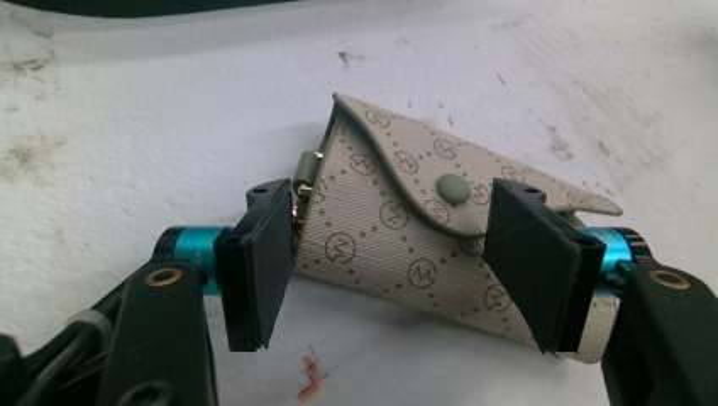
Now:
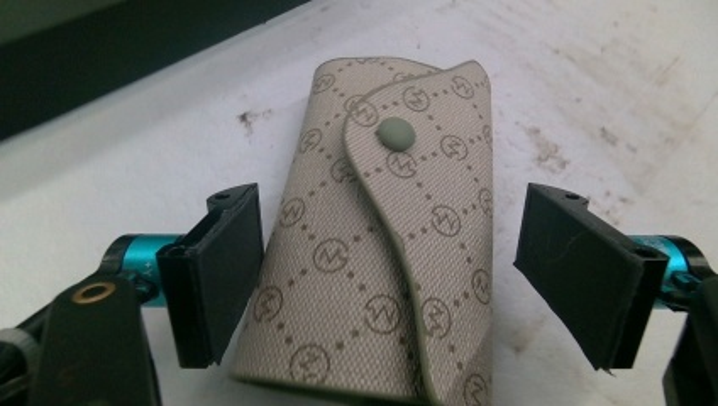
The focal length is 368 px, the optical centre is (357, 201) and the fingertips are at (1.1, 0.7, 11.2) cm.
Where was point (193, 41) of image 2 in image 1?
out of view
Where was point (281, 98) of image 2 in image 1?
[371, 51]
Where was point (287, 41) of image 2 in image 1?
[378, 13]
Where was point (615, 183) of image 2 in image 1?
[603, 179]
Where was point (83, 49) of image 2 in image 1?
out of view
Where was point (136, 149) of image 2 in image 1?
[259, 52]
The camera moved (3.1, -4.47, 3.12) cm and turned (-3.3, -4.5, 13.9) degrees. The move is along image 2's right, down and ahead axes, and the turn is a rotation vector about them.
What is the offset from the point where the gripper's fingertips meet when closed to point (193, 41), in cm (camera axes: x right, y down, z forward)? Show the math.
Same point in image 1: out of view, so can't triangulate
Depth ≈ 14.5 cm
Right of the camera = (x - centre x) × depth / focal length = (193 - 357) × 14.5 / 368 = -6.5 cm
Down from the camera = (y - centre y) × depth / focal length = (41 - 201) × 14.5 / 368 = -6.3 cm
From the fingertips = (right, down, depth) - fingertips = (-6.5, -6.3, 14.5) - (1.1, 0.7, 11.2) = (-7.6, -7.0, 3.3) cm
Is that point where the fingertips would close? no
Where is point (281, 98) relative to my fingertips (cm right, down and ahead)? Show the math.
Same point in image 1: (371, 51)
Lens distortion: small
Without the rotation = (371, 51) rotated by (3.3, 4.5, -13.9) degrees = (360, 23)
Parallax in x = 360 - 281 = 79 px
Pixels from centre = 360 - 357 = 3 px
Depth = (focal length × move right - pixels from centre × move ahead) / parallax = (368 × 3.1 - 3 × 3.12) / 79 = (1140.8 - 9.36) / 79 = 1131.44 / 79 = 14.3 cm
Right of the camera = (x - centre x) × depth / focal length = (281 - 357) × 14.3 / 368 = -3.0 cm
Down from the camera = (y - centre y) × depth / focal length = (98 - 201) × 14.3 / 368 = -4.0 cm
From the fingertips = (right, down, depth) - fingertips = (-3.0, -4.0, 14.3) - (1.1, 0.7, 11.2) = (-4.1, -4.7, 3.1) cm
Is that point where the fingertips would close? no
